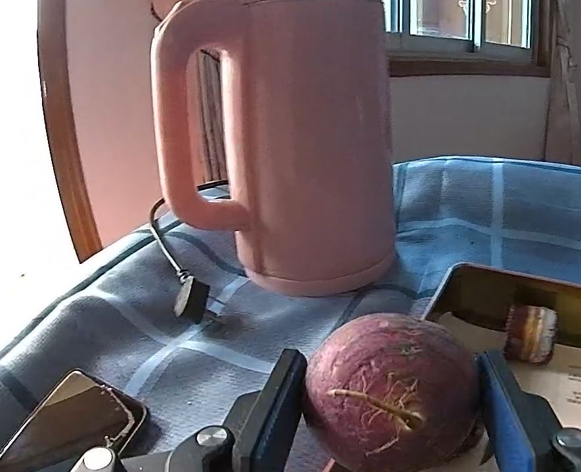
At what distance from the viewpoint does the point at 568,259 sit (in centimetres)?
29.3

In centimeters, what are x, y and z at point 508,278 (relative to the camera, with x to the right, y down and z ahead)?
(13.3, 2.6, 22.1)

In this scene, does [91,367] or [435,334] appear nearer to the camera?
[435,334]

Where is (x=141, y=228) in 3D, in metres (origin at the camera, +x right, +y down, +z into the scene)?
(-0.155, -0.008, 0.398)

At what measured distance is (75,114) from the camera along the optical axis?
2.607ft

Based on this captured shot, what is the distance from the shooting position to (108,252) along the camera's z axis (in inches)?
13.77

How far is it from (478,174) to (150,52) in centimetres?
79.2

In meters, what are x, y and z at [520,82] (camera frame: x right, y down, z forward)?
(1.143, -0.827, 1.740)

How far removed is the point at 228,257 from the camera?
0.363 meters

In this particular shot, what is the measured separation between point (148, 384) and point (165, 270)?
0.364ft

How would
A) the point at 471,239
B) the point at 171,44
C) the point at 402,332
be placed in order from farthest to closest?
the point at 471,239 > the point at 171,44 > the point at 402,332

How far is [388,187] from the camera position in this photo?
32.2cm

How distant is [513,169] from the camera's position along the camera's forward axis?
0.373m

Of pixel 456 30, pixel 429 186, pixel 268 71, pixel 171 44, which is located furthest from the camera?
pixel 456 30

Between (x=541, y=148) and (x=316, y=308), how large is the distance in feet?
7.904

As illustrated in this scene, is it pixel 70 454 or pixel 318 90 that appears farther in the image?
pixel 318 90

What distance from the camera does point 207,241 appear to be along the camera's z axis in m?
0.367

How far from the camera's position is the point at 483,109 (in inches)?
63.86

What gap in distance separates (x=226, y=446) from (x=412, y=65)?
1.439 m

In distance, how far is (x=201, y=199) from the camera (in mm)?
281

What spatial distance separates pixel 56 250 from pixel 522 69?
2.147 meters

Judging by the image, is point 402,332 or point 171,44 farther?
point 171,44

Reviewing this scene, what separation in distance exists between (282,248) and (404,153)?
4.014 feet
